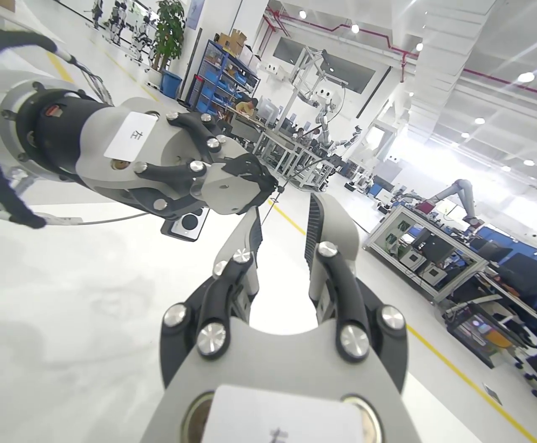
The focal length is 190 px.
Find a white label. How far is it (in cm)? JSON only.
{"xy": [128, 135], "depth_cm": 12.5}
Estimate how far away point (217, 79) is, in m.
4.02
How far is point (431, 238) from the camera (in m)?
2.92
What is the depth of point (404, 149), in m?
5.86
